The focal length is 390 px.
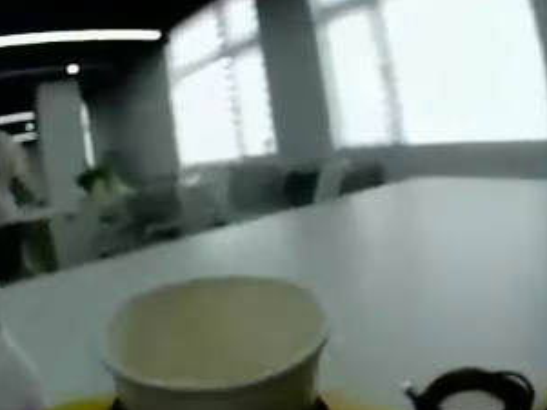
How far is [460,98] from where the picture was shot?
2.214m

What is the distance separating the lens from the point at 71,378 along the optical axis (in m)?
0.357

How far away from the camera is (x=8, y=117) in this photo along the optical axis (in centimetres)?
437.6

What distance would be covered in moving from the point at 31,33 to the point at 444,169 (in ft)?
12.599

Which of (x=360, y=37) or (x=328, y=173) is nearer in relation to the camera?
(x=328, y=173)

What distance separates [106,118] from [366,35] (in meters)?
4.187

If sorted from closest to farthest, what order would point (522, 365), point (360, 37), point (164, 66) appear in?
1. point (522, 365)
2. point (360, 37)
3. point (164, 66)

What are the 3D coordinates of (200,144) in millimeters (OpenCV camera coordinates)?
(-785, -674, 4153)

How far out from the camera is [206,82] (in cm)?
394.8

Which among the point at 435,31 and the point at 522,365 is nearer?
the point at 522,365

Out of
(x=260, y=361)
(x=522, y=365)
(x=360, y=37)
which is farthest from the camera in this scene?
(x=360, y=37)

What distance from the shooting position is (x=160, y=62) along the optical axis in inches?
174.97

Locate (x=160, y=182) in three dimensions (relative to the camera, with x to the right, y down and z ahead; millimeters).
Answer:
(-900, -190, 3013)

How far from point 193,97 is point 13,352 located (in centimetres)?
424.2

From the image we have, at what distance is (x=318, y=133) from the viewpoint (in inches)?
120.56

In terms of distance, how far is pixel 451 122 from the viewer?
2293 millimetres

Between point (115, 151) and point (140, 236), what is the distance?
3.265 metres

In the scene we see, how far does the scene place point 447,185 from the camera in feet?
5.317

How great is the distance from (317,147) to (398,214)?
207.6 centimetres

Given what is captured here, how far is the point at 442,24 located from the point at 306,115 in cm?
136.0

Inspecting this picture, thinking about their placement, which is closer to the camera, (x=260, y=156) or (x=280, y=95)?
(x=280, y=95)

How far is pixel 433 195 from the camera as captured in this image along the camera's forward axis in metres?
1.408

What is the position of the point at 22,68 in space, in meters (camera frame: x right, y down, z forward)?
(-3.141, -1.865, 3.991)
